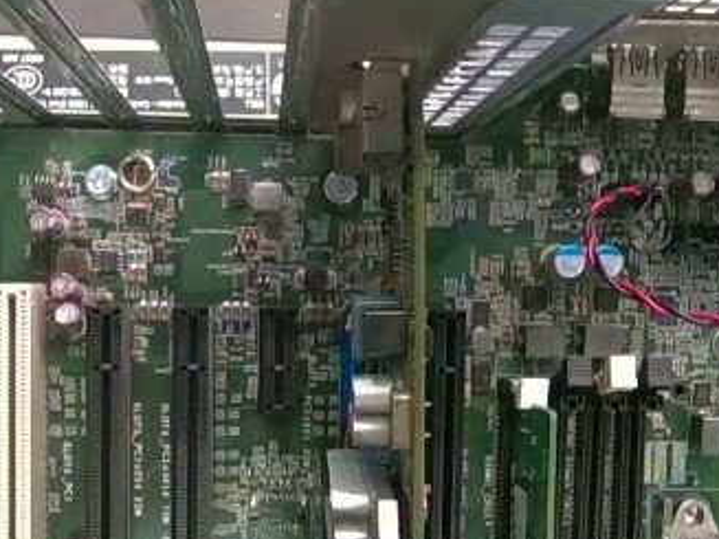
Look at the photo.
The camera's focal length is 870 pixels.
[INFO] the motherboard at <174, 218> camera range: 21.2 cm
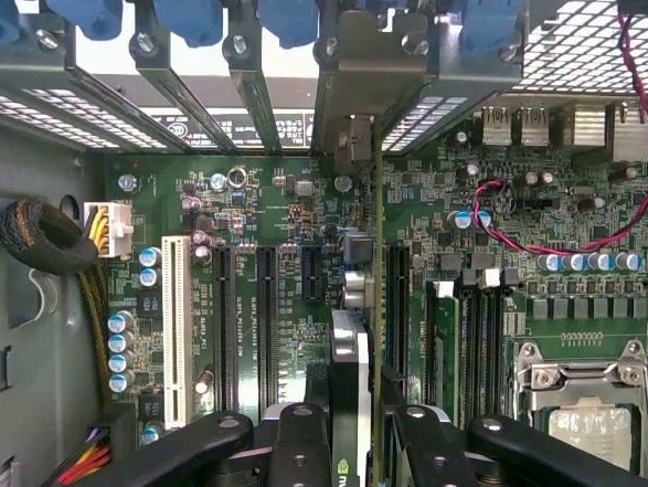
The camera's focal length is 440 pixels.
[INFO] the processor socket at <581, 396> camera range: 21.1 cm
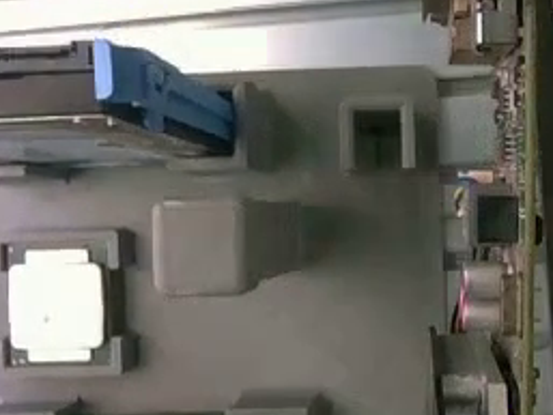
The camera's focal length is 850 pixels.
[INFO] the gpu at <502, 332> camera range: 14.1 cm
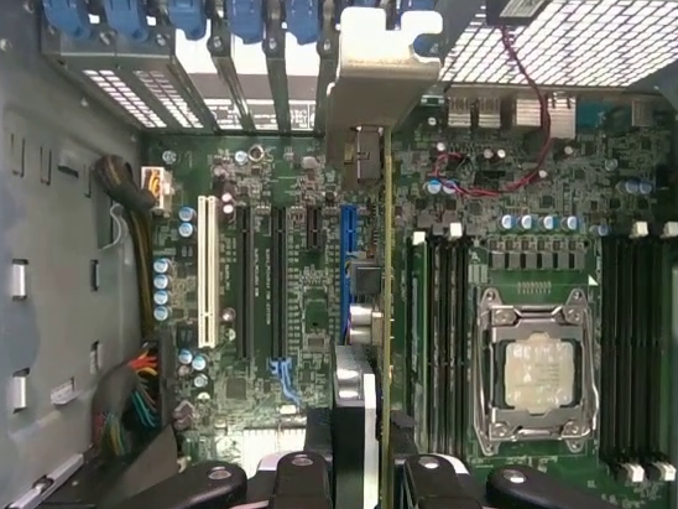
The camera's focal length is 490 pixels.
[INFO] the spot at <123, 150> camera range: 25.9 cm
